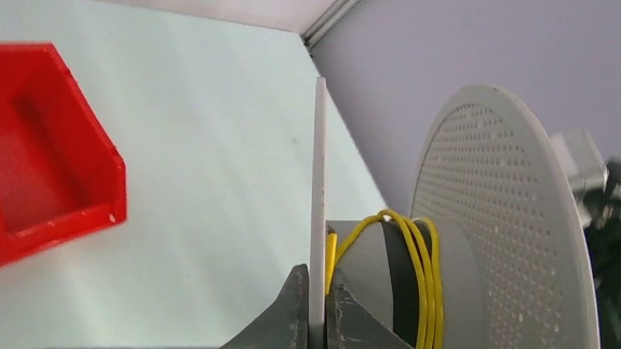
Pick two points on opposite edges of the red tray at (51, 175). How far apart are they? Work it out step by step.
Physical span ~ 19.4 cm
Edges: (50, 44), (50, 245)
Span in pixels = 245 - 44 = 201 px
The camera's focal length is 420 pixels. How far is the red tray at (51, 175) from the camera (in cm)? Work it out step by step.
Distance = focal length * physical span / span in pixels = 420 * 19.4 / 201 = 40.5 cm
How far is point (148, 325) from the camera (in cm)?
44.4
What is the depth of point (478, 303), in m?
0.155
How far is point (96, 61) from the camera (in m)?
0.525
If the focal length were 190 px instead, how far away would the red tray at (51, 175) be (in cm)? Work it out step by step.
Distance = focal length * physical span / span in pixels = 190 * 19.4 / 201 = 18.3 cm
